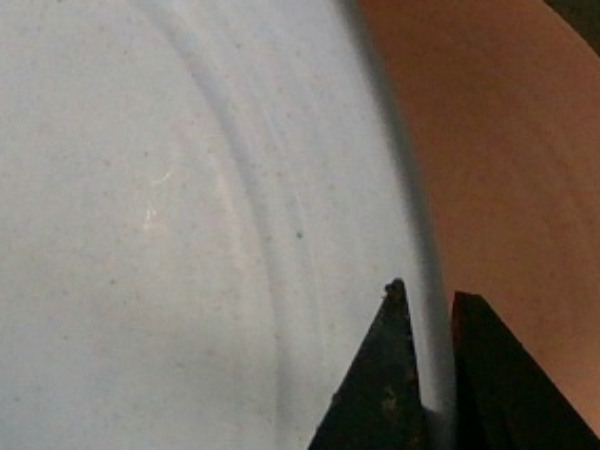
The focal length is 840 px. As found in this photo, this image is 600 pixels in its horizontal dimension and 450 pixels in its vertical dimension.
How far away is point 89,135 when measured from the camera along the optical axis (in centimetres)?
14.0

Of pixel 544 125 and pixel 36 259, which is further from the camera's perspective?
pixel 544 125

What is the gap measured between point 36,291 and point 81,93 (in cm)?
3.5

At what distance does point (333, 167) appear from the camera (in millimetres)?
113

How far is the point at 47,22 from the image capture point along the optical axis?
0.144 meters

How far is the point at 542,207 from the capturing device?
182 mm

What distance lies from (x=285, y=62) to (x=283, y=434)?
0.053 metres

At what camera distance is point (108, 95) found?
138 mm

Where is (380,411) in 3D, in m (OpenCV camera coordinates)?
(0.008, 0.017, 0.080)

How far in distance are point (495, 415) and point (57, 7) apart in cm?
10.4

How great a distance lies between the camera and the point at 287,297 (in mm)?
122

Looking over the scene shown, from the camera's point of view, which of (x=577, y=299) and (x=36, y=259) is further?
(x=577, y=299)

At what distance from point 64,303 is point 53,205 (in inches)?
0.66

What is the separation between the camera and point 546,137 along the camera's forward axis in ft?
0.586

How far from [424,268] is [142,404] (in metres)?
0.066

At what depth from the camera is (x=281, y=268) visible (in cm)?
12.2

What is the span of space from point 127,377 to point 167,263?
0.020 m

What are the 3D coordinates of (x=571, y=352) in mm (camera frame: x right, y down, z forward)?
(57, 27, 177)

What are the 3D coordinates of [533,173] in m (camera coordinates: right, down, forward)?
(0.052, -0.011, 0.182)

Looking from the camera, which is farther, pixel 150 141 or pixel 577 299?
pixel 577 299

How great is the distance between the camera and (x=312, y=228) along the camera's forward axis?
118 millimetres
